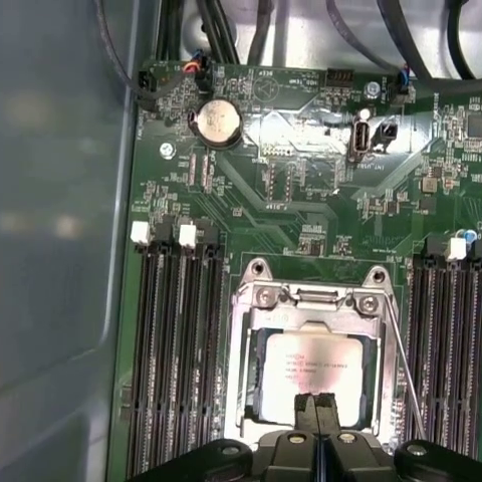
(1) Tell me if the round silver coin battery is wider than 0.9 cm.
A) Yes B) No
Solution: A) Yes
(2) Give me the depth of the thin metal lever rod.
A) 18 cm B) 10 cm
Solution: A) 18 cm
